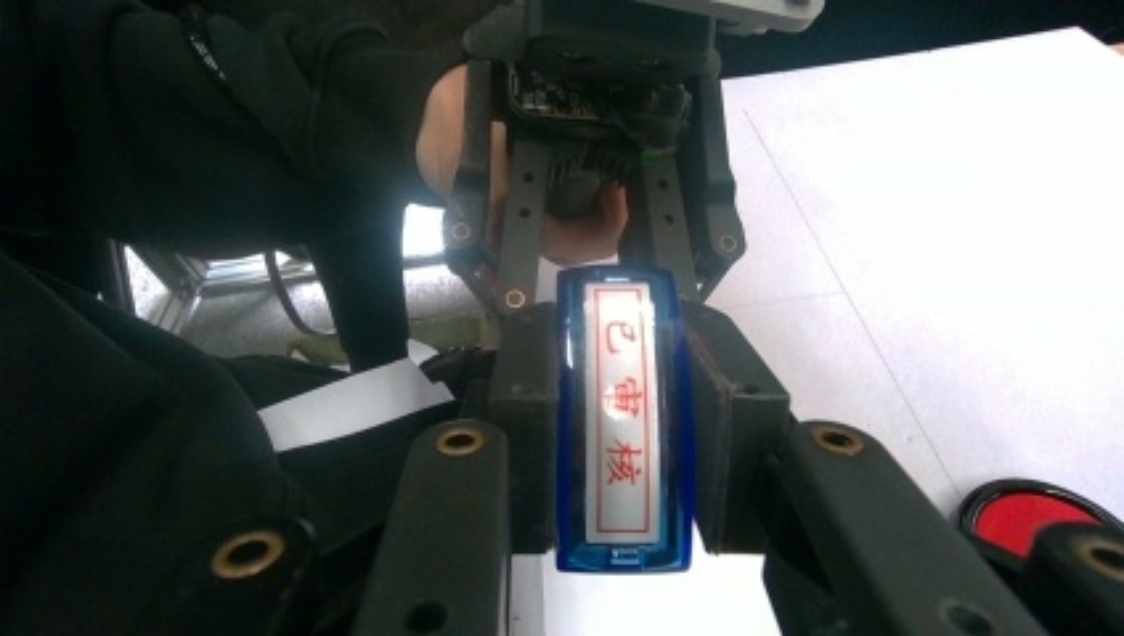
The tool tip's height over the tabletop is seventeen centimetres.
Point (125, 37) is seventeen centimetres above the tabletop.
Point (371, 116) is thirteen centimetres above the tabletop.
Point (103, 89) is fifteen centimetres above the tabletop.
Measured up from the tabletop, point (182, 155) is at twelve centimetres.
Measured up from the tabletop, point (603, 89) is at eighteen centimetres.
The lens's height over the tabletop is twenty-six centimetres.
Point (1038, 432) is zero centimetres above the tabletop.
